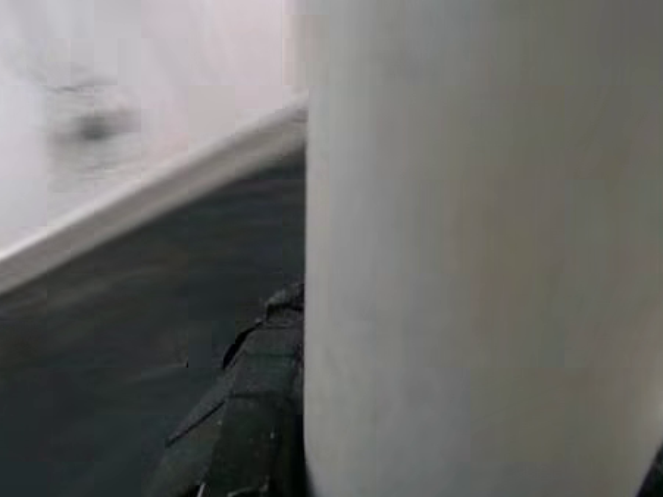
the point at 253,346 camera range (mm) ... 76
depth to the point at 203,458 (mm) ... 62
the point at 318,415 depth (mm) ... 59
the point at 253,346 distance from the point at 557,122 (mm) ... 46
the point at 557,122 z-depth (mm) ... 48
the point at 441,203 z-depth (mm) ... 51
